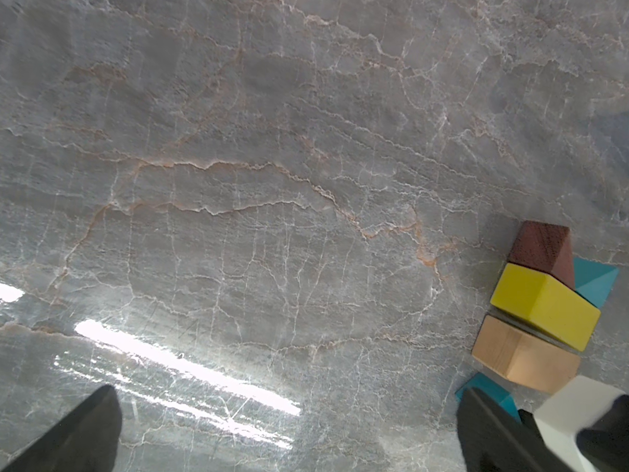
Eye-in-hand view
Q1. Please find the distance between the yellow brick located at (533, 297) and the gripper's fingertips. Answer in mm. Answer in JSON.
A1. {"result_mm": 196}

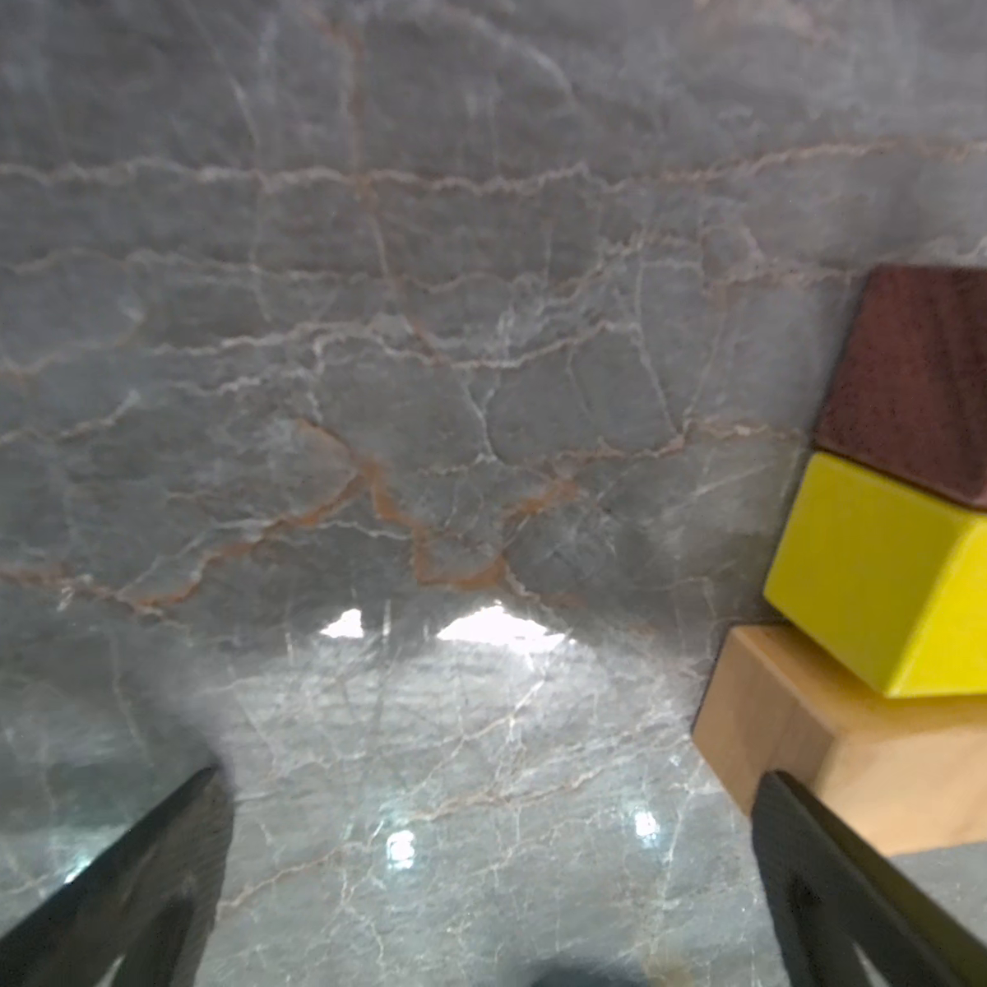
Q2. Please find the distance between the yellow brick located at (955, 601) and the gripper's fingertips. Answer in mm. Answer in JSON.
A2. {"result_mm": 77}

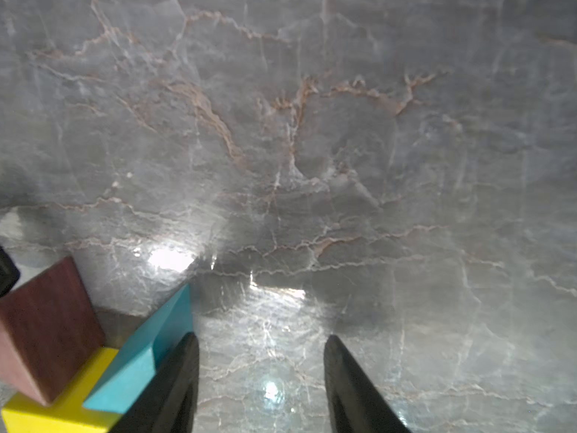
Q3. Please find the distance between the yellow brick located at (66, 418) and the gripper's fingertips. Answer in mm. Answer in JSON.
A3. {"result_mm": 71}

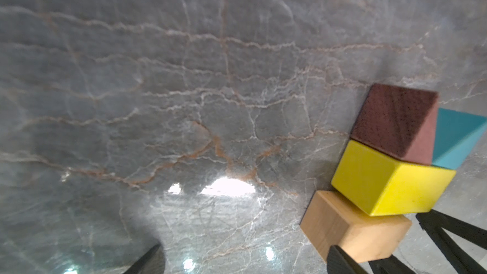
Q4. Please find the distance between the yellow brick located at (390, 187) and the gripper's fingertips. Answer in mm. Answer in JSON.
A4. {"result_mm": 76}

